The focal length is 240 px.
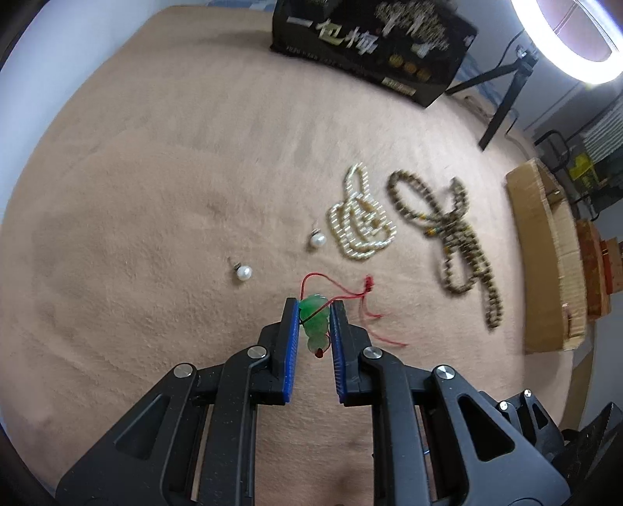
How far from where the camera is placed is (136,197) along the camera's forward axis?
5.34 inches

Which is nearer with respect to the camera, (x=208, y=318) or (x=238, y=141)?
(x=208, y=318)

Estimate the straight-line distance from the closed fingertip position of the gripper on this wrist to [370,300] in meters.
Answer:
0.05

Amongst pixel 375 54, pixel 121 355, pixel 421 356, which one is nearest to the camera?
pixel 121 355

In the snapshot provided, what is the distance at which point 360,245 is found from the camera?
167 millimetres

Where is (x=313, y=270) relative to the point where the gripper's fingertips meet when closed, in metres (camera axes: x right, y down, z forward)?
(0.001, -0.019, 0.024)

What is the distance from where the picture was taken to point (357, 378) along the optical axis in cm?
6.9

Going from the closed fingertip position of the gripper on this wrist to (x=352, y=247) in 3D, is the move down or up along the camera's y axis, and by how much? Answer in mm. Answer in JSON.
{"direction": "up", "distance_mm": 33}

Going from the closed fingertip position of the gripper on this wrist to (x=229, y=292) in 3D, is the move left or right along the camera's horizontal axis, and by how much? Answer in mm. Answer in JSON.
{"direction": "left", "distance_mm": 50}

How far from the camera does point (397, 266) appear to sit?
0.562 feet

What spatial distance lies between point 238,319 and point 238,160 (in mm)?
112

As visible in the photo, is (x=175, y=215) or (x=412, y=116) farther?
(x=412, y=116)

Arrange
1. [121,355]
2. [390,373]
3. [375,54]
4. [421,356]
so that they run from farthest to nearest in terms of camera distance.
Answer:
[375,54], [421,356], [121,355], [390,373]

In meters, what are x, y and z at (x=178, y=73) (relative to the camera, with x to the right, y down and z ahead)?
(-0.147, -0.188, 0.181)

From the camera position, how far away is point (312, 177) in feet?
0.58

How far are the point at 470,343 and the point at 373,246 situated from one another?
0.428 ft

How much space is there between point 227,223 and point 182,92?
155 millimetres

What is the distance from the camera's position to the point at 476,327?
174 millimetres

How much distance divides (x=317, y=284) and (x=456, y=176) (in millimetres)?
206

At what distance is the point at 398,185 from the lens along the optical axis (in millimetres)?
198

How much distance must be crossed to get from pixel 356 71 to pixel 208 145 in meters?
0.21

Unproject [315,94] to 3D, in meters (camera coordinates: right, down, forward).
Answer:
(0.004, -0.156, 0.213)

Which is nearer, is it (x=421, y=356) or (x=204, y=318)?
(x=204, y=318)

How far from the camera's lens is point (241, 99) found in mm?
187

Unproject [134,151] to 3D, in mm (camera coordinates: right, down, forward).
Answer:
(-146, -77, 144)

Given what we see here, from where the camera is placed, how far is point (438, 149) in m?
0.24

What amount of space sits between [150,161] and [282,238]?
0.401 ft
